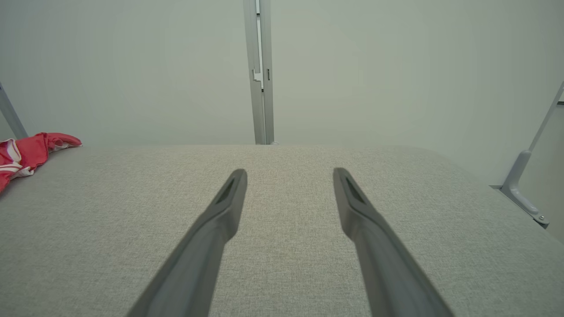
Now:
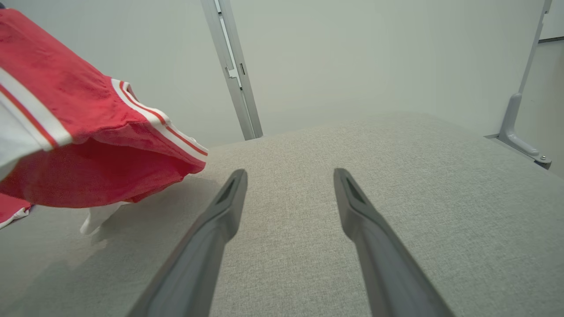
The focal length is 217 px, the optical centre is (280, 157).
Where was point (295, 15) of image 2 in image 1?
[330, 34]
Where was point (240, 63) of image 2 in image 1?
[267, 69]
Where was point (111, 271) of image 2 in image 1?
[113, 251]
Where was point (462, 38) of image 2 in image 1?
[485, 87]
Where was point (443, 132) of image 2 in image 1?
[455, 176]
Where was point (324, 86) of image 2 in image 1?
[343, 106]
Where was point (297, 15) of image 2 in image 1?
[331, 34]
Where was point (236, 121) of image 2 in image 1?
[251, 123]
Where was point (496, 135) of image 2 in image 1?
[499, 187]
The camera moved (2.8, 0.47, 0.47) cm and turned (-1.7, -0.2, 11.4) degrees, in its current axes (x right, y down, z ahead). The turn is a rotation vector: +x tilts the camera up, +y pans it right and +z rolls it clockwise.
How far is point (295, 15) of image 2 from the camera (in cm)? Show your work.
Same point in image 1: (330, 34)
Lens distortion: small
Corrected for the turn = (330, 34) rotated by (1.7, 0.2, -11.4) degrees = (305, 18)
Disparity in x = 305 - 295 = 10 px
Pixels from centre = 305 - 280 = 25 px
Depth = (focal length * move right - pixels from centre * move ahead) / disparity = (217 * 2.8 - 25 * 0.47) / 10 = (607.6 - 11.75) / 10 = 595.85 / 10 = 59.6 cm
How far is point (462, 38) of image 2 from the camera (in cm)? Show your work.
Same point in image 1: (485, 87)
Lens distortion: too large to triangulate
Estimated depth ~ 65.1 cm
